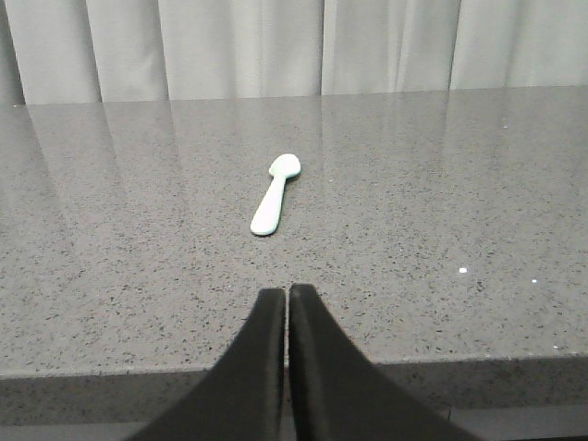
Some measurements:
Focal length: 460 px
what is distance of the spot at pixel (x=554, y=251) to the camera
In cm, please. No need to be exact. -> 34 cm
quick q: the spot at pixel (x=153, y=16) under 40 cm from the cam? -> no
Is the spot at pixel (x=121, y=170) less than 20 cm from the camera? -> no
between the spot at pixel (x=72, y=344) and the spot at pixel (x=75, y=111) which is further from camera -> the spot at pixel (x=75, y=111)
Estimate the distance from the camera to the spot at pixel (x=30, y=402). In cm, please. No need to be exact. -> 26 cm
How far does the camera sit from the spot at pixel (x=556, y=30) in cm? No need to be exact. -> 80 cm
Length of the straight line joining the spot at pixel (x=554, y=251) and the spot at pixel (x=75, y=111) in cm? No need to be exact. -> 72 cm
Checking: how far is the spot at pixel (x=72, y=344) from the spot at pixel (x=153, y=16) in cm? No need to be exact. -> 65 cm
